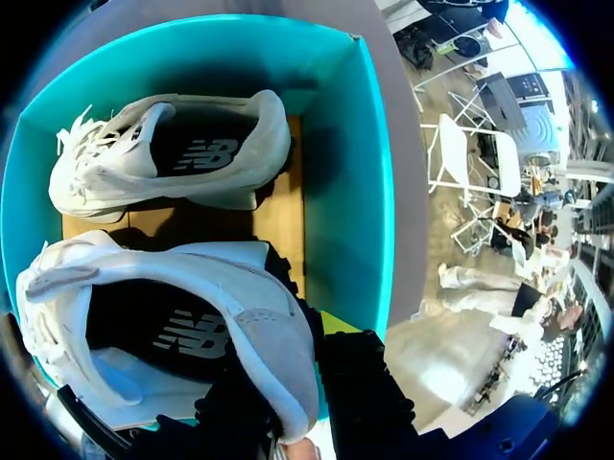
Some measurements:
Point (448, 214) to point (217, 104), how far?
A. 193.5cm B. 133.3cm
A
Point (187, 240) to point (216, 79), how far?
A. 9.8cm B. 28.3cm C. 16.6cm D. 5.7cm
C
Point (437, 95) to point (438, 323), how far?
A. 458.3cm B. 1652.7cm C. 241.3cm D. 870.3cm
C
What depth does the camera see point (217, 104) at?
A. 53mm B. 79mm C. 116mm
C
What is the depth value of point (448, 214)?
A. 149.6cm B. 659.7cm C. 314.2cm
A
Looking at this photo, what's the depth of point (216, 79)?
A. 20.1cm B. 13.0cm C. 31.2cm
B
